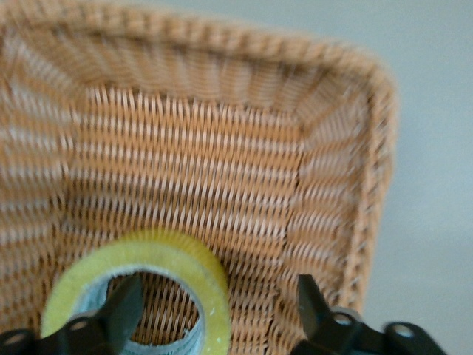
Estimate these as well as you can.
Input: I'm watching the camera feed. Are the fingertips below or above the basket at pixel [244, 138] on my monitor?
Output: below
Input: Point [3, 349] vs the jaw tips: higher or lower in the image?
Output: lower
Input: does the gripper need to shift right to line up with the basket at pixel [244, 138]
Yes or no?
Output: yes
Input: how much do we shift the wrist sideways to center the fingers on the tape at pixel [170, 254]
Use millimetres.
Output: 29 left
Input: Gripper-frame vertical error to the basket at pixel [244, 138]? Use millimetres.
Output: 83 up
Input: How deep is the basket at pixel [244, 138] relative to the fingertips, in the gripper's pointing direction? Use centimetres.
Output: 6.6
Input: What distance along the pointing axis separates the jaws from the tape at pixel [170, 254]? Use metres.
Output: 0.008
